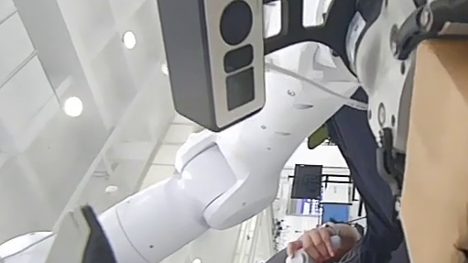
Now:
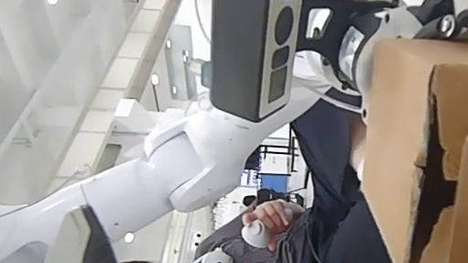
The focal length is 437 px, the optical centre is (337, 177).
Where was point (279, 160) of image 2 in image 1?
[341, 190]
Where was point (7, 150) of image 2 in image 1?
[88, 183]
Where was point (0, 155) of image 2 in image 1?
[82, 187]
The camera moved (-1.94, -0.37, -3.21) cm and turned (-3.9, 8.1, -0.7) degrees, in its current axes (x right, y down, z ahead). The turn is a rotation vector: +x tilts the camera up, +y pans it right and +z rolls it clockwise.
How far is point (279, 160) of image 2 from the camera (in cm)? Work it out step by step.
Match in image 1: (341, 190)
Lens distortion: small
With the camera's turn undone = (341, 190) rotated by (3.9, -8.1, 0.7) degrees = (279, 160)
Parallax in x = 279 - 279 = 0 px, too small to triangulate
Depth ≈ 602.3 cm
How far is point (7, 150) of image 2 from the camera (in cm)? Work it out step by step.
Match in image 1: (88, 183)
Lens distortion: too large to triangulate
Depth ≈ 527.1 cm
